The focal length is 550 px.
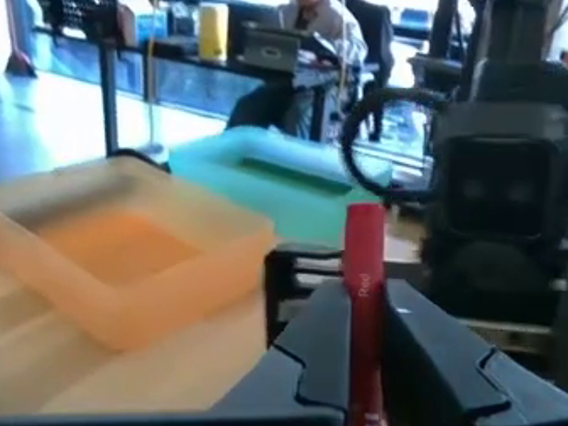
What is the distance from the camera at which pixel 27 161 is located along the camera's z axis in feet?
11.01

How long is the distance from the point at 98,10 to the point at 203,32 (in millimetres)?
550

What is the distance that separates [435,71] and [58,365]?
37.30 inches

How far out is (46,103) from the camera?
4534mm

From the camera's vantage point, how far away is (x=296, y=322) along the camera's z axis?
8.6cm

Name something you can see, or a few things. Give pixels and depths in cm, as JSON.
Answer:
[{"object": "red crayon", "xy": [364, 278], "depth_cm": 10.1}]

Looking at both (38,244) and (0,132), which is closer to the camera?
(38,244)

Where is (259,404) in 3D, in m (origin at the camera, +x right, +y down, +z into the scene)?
(-0.003, 0.021, 0.061)

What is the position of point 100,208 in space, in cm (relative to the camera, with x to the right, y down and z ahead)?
(-21.9, -0.5, 67.1)

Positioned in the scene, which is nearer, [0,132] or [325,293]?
[325,293]

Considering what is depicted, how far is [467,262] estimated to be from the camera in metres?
0.21

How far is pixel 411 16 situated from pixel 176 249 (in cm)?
305.1

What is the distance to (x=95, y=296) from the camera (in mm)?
422

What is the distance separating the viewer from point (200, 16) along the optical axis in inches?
90.03

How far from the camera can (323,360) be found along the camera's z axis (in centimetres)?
7.2

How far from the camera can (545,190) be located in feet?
0.66

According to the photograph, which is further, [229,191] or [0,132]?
[0,132]

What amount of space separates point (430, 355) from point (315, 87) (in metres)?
2.37
